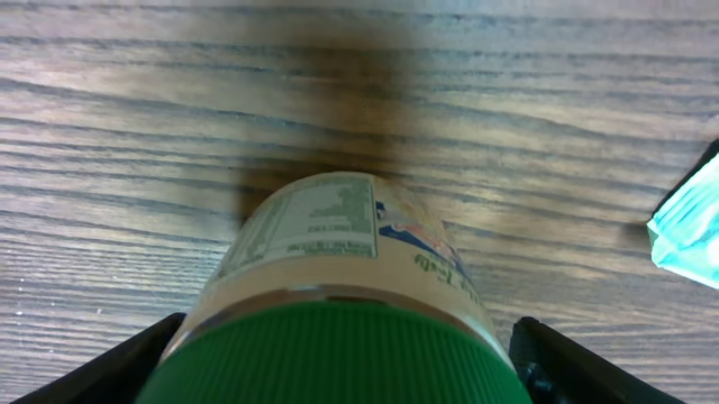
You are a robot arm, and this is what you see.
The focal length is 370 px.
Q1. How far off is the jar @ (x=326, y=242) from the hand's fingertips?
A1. 1.4 inches

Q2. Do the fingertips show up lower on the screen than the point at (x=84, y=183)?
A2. yes

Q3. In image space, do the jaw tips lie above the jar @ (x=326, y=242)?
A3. no

